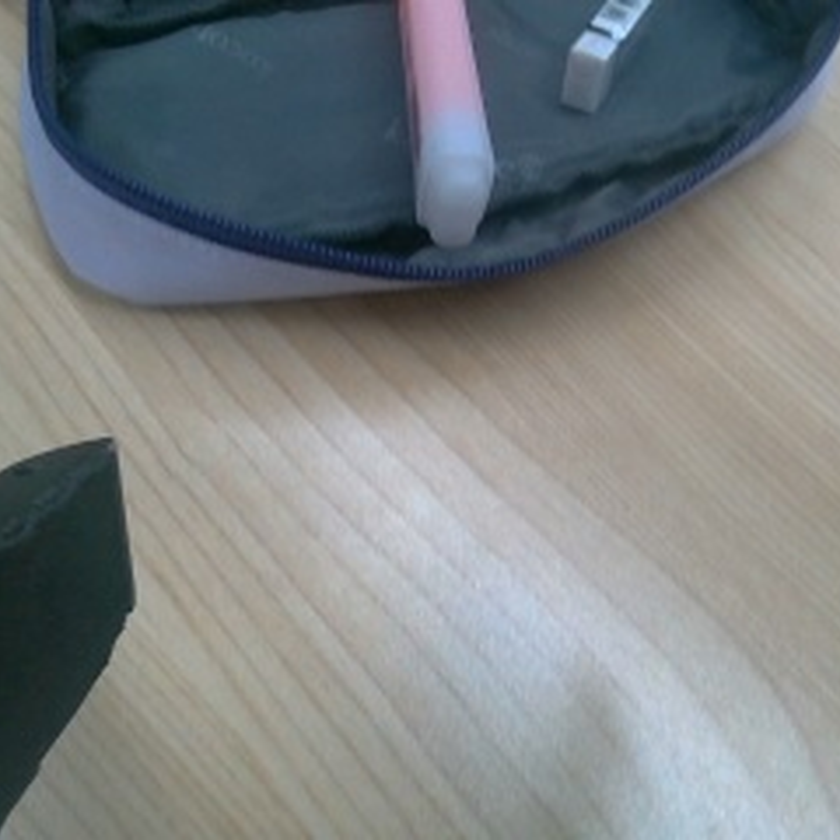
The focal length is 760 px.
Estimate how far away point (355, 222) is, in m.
0.18
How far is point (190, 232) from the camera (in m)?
0.15
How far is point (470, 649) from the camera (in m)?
0.15
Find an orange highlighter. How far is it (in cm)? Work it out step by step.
Pixel: (446, 96)
Edges: (413, 125), (486, 119)
Size in pixels = √((486 − 413)² + (125 − 119)²) = 73 px
Actual size ≈ 1.7 cm
Depth = focal length × actual size ÷ size in pixels = 760 × 1.7 ÷ 73 = 17.7 cm
